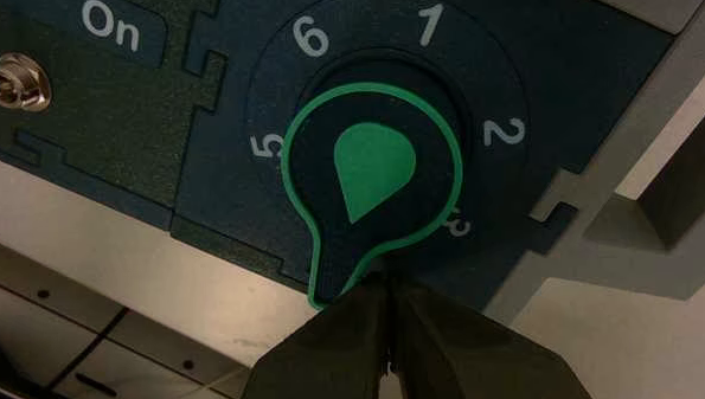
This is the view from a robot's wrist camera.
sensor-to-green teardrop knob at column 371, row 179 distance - 11.6 centimetres.
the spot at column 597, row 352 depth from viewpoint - 26.1 centimetres.
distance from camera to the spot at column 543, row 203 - 13.2 centimetres.
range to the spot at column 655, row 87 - 11.4 centimetres.
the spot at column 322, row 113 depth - 11.0 centimetres.
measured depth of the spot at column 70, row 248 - 29.4 centimetres.
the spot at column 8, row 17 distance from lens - 13.5 centimetres.
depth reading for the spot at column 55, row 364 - 46.4 centimetres.
